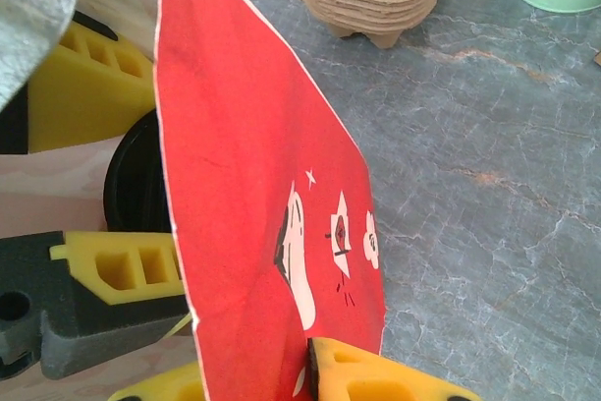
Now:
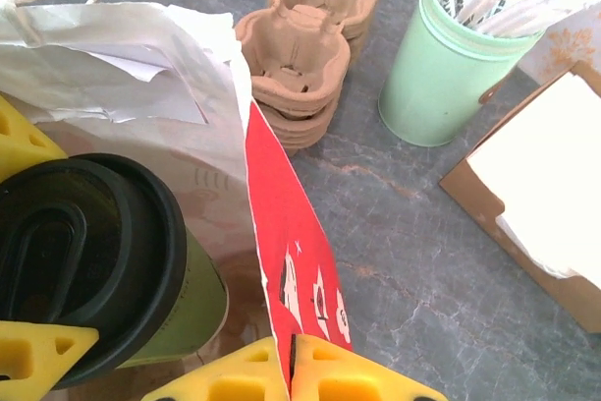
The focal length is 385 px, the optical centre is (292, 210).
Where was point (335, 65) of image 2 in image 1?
out of view
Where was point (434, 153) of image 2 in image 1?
[586, 21]
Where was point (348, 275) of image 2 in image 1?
[467, 184]
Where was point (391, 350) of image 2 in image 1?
[525, 271]
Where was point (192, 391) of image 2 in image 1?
on the gripper
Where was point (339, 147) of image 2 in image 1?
[450, 30]
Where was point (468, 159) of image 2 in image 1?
out of view
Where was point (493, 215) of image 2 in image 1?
out of view
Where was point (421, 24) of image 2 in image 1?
out of view
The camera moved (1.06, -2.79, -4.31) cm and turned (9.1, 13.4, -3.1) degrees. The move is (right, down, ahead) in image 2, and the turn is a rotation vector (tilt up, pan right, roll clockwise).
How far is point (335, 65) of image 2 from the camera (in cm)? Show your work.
Match in image 1: out of view, so can't triangulate
Estimated depth ~ 33.0 cm
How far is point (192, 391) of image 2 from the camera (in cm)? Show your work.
Match in image 1: it moves with the camera, so can't triangulate
Estimated depth ~ 6.6 cm
